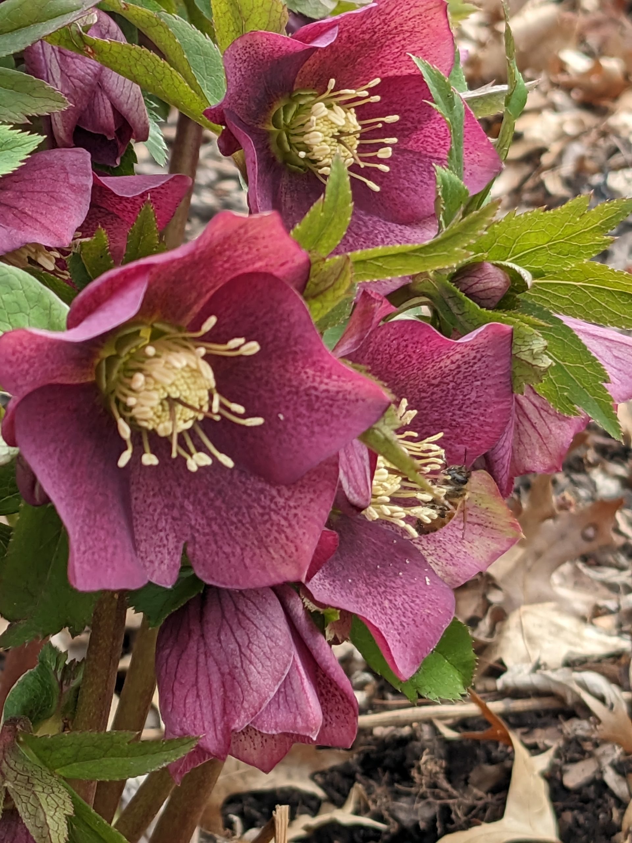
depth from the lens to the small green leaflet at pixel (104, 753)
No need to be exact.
10 inches
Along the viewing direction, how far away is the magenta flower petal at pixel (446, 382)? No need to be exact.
10 inches
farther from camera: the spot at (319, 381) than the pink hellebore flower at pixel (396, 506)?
no
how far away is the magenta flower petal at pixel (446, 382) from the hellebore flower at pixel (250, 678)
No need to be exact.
3 inches
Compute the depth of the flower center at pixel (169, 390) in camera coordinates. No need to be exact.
9 inches
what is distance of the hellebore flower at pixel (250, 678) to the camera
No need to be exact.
9 inches
